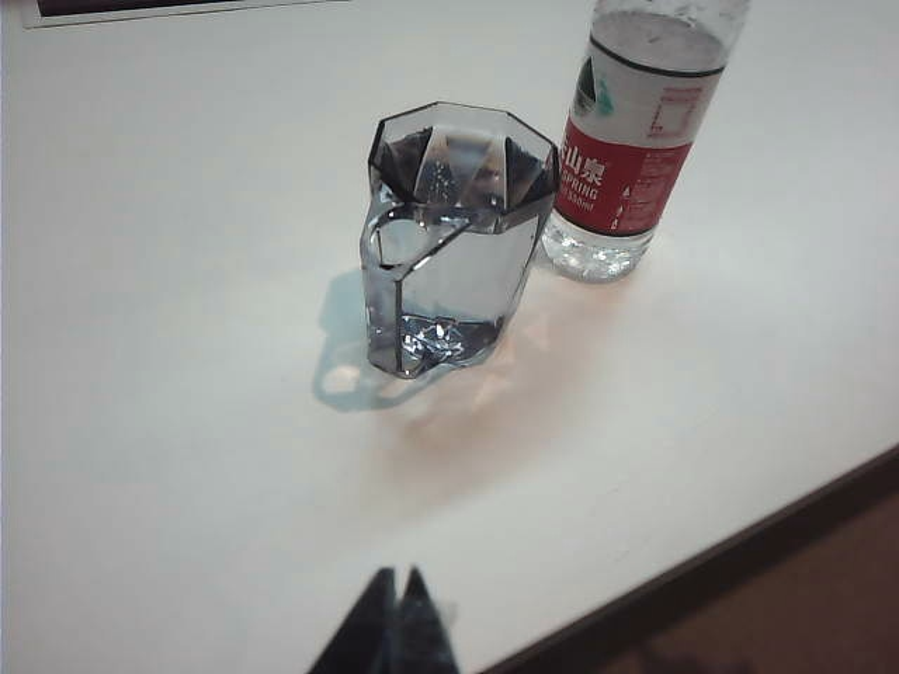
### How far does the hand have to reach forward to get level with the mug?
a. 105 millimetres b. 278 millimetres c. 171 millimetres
c.

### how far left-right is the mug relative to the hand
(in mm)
4 millimetres to the right.

